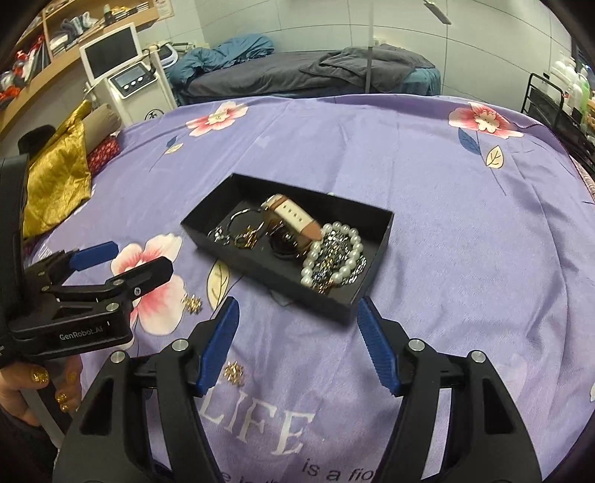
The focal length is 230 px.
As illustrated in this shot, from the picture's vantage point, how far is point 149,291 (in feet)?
0.395

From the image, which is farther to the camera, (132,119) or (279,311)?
(132,119)

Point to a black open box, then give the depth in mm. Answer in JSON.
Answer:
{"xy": [260, 271], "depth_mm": 186}

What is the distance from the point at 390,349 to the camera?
2.91 inches

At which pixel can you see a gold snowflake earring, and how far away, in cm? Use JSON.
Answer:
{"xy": [192, 303], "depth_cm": 20.8}

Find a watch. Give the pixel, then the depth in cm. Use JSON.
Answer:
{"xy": [294, 219], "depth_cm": 18.2}

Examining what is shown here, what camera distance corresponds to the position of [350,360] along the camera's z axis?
0.490 ft

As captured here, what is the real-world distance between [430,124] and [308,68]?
0.565m

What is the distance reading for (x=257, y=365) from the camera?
0.160 m

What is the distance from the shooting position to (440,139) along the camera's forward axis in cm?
29.3

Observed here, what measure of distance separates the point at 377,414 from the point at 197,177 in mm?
392

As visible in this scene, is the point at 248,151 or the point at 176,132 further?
the point at 176,132

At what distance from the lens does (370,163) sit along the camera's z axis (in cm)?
28.9

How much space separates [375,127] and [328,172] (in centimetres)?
14.8

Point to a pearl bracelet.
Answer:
(335,256)

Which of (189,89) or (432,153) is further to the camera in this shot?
(189,89)

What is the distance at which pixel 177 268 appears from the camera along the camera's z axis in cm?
23.9

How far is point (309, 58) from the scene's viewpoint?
89.1cm

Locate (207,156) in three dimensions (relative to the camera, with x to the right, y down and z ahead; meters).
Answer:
(-0.167, -0.157, 0.387)

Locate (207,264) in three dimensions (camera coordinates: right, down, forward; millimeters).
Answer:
(-99, 27, 238)

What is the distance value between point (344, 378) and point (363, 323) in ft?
0.225
